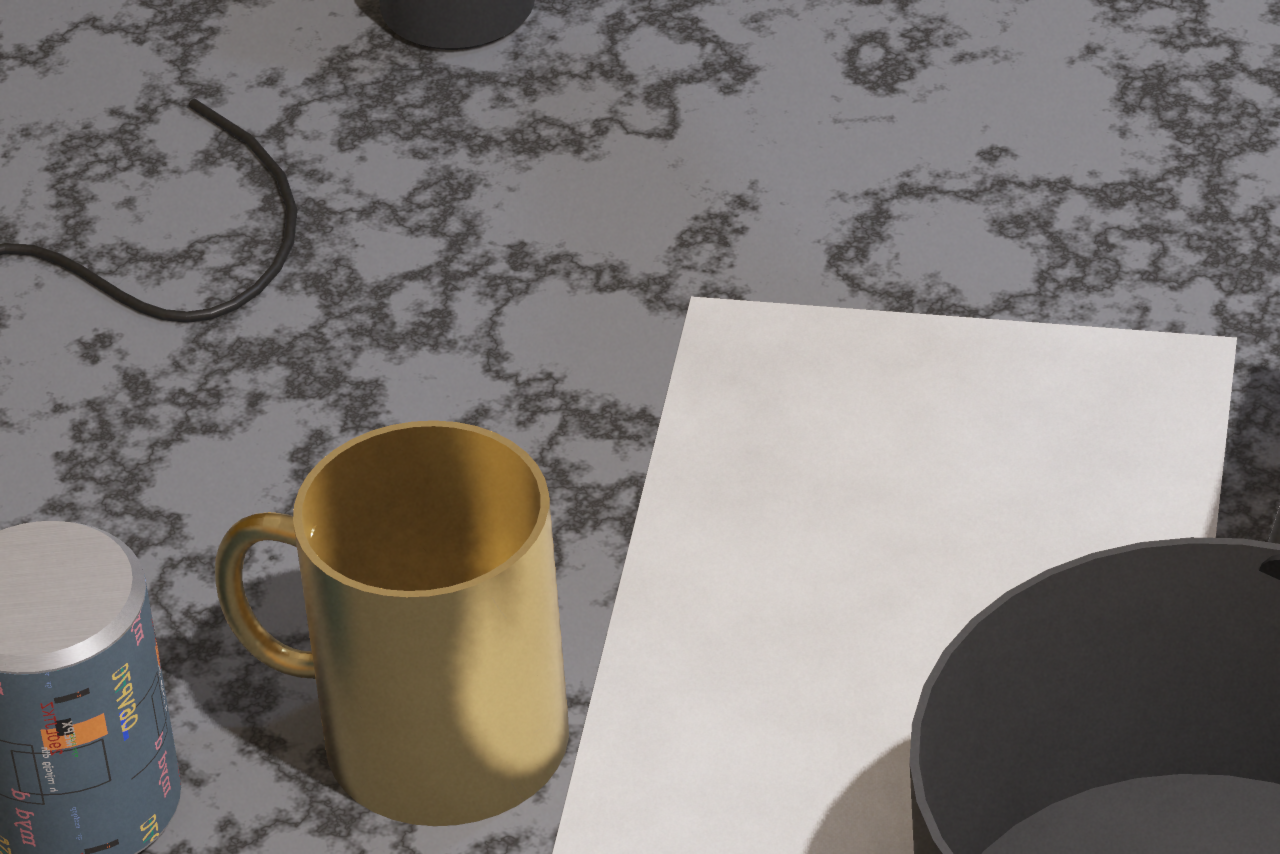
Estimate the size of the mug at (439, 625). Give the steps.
Actual span ≈ 14.4 cm
Opposite edges: (322, 459), (548, 780)
Span in the image = √((548 − 322)² + (780 − 459)²) = 393 px
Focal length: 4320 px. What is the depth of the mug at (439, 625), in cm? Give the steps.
Distance = focal length × actual span ÷ span in the image = 4320 × 14.4 ÷ 393 = 158.3 cm
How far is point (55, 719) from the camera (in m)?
1.474
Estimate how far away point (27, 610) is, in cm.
147.4
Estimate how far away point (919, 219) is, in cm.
177.7
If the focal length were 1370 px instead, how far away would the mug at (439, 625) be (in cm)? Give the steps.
Distance = focal length × actual span ÷ span in the image = 1370 × 14.4 ÷ 393 = 50.2 cm
